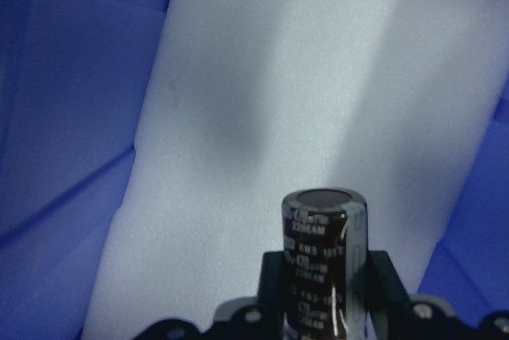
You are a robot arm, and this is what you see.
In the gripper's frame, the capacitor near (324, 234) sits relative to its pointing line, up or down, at 2.6 centimeters up.
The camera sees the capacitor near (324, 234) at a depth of 13.1 centimeters.
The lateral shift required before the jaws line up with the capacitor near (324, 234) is 0.2 centimeters left.
